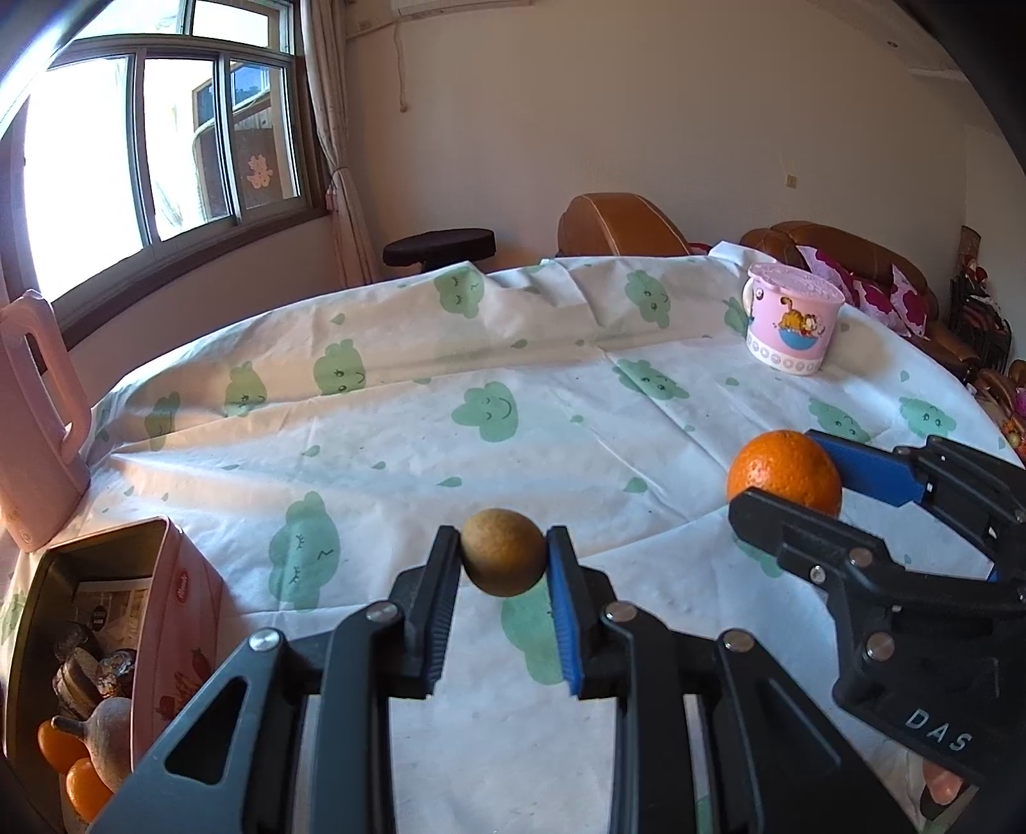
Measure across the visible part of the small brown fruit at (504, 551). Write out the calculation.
Actual span ~ 2.6 cm
Edges: (504, 509), (504, 598)
Span in pixels = 598 - 509 = 89 px
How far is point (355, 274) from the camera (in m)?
2.00
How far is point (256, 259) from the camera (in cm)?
131.1
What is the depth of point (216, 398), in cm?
27.6
